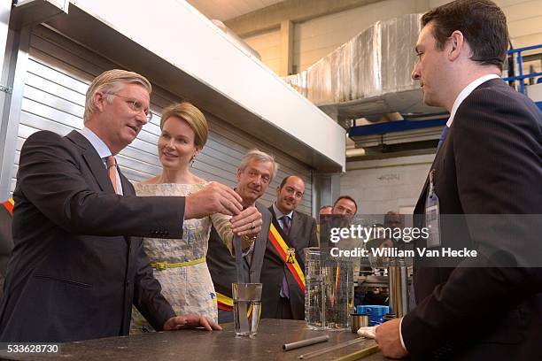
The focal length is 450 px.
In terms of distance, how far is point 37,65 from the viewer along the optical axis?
226 centimetres

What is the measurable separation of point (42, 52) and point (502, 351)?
2.36 m

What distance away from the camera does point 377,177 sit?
598cm

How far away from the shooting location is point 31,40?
222 centimetres

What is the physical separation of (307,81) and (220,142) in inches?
68.0

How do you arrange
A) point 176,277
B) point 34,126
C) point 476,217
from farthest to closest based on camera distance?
point 34,126, point 176,277, point 476,217

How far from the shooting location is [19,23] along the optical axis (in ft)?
7.02

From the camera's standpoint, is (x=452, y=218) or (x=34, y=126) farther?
(x=34, y=126)

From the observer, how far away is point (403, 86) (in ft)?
14.3

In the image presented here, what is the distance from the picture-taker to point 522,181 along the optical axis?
0.72m

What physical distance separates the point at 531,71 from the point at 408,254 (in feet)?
15.6

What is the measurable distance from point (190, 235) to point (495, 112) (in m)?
1.11

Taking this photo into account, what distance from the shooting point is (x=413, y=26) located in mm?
4328

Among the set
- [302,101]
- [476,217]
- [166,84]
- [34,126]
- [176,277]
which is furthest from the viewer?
[302,101]

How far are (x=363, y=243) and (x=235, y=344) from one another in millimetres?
1680

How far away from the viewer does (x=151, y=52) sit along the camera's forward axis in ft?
8.41

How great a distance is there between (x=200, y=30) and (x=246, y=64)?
0.59m

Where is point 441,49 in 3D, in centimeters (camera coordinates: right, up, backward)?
(38, 29, -101)

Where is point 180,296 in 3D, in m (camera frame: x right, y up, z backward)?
(-0.31, -0.40, -1.57)

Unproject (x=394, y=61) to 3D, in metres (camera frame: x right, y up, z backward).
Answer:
(1.20, 1.15, -4.40)

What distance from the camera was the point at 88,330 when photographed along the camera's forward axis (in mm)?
1090

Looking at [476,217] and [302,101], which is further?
[302,101]
